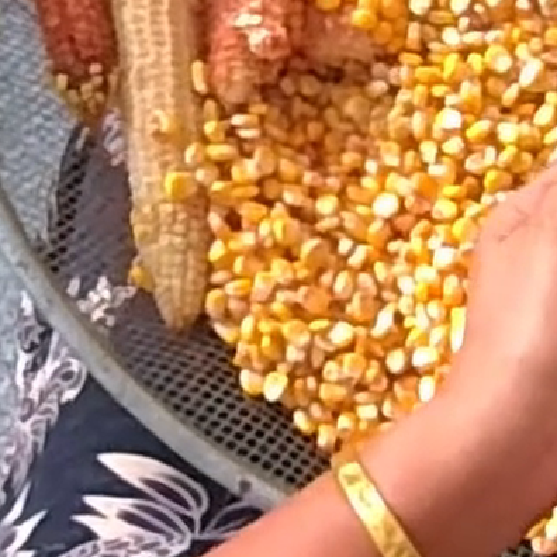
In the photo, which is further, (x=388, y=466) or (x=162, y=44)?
(x=162, y=44)

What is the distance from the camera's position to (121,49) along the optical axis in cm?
42.7

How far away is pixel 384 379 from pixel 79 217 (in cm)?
18.7

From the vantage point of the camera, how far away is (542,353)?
31.6cm

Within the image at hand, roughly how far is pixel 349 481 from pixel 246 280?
0.115 m

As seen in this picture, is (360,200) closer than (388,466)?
No

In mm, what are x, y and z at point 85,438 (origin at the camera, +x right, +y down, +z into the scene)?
(-77, 64, 446)

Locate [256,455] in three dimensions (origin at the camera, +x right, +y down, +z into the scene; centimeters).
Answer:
(-0.8, 6.4, 40.5)

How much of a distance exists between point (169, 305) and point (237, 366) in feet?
0.113

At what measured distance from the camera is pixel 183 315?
0.422 meters

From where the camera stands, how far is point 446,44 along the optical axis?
0.443 m

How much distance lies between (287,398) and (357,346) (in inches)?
1.31

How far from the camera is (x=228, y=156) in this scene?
42.7cm

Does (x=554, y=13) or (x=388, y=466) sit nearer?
(x=388, y=466)

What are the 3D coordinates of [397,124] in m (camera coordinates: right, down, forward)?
(0.047, -0.061, 0.433)

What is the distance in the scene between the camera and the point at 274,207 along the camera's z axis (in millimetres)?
432

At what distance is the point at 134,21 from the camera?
16.83 inches

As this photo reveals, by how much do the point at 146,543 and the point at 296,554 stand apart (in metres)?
0.117

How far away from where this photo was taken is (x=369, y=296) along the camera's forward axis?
1.394 feet

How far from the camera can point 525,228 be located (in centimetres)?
33.9
